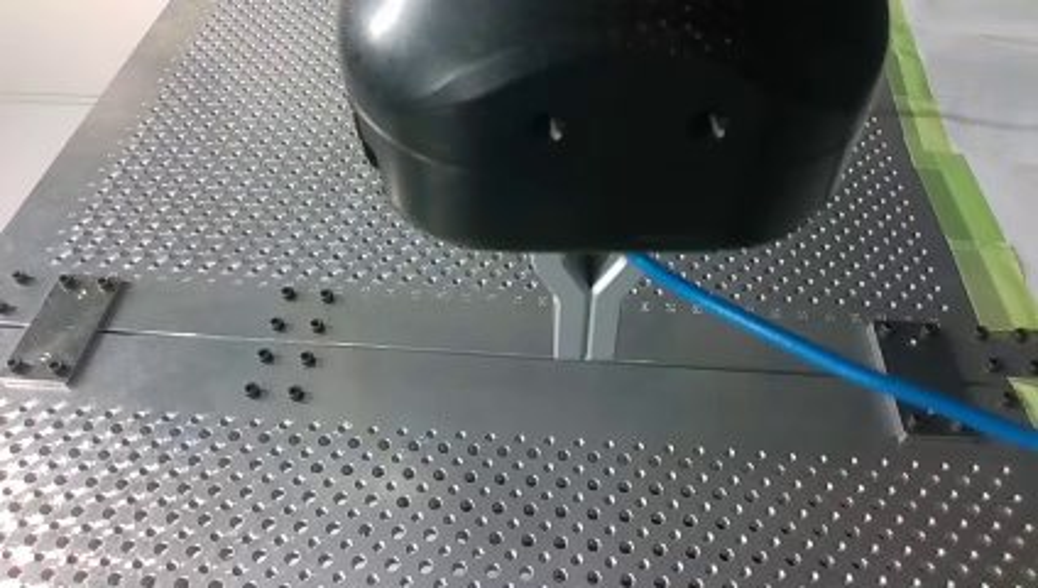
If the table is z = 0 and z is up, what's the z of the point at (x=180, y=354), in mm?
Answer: It's 0mm up.
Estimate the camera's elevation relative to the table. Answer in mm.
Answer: The camera is at 438mm.
